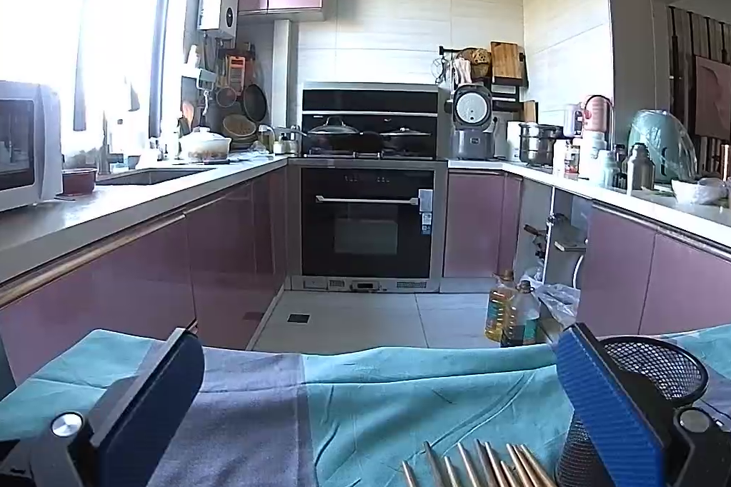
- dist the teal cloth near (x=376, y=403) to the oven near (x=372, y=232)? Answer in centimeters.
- ~217.9 centimeters
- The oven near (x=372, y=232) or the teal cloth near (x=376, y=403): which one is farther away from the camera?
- The oven is the farther one.
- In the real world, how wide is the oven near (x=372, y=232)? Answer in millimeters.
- About 814 millimeters, judging by the image.
